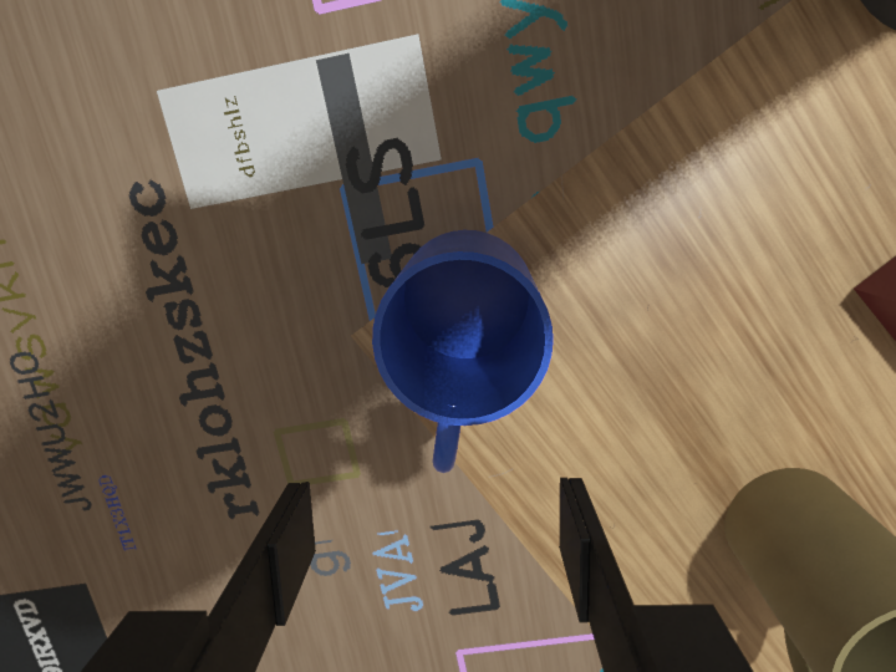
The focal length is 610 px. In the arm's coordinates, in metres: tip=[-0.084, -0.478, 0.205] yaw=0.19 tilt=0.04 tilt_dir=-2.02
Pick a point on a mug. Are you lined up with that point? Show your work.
Mug: at (462, 335)
Where the gripper would land: (455, 351)
Error right in the image ≈ 0.004 m
Error up in the image ≈ 0.008 m
Image right, in the arm's axes = (cos(yaw), sin(yaw)) = (cos(0.19), sin(0.19)) = (0.982, 0.189)
Image up, in the arm's axes = (-sin(yaw), cos(yaw)) = (-0.189, 0.982)
Move = error right × image right + error up × image up = 0.004 × (0.982, 0.189) + 0.008 × (-0.189, 0.982) = (0.002, 0.009) m
Target = tip + move = (-0.084, -0.478) + (0.002, 0.009) = (-0.082, -0.469) m
Distance to move = √(0.002² + 0.009²) = 0.009 m
Lined up (within 0.02 m)? 0.009 < 0.02, so yes
